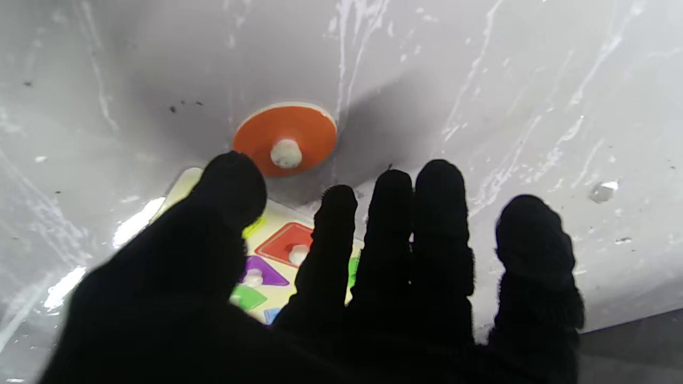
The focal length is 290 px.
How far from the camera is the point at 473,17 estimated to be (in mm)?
105

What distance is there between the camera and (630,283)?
291 mm

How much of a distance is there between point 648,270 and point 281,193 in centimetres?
35.0

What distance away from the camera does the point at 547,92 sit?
12.8 centimetres

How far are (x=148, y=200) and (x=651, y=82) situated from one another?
259mm

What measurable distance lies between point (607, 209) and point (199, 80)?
25.5 centimetres

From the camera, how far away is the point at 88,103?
12.2cm

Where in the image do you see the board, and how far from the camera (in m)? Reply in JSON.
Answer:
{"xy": [278, 247], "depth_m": 0.203}

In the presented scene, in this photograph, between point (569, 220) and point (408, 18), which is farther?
point (569, 220)

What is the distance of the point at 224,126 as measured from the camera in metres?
0.133

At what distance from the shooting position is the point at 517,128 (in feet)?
0.466

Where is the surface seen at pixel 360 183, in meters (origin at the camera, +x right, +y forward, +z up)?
(0.009, 0.165, 0.003)

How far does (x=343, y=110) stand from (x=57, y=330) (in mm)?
397

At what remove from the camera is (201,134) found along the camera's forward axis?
0.446ft

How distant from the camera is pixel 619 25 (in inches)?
4.27

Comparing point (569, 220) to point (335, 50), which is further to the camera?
point (569, 220)

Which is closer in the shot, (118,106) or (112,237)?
(118,106)

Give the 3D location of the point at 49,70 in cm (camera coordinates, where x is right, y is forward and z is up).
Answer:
(-11.5, 11.1, 4.6)
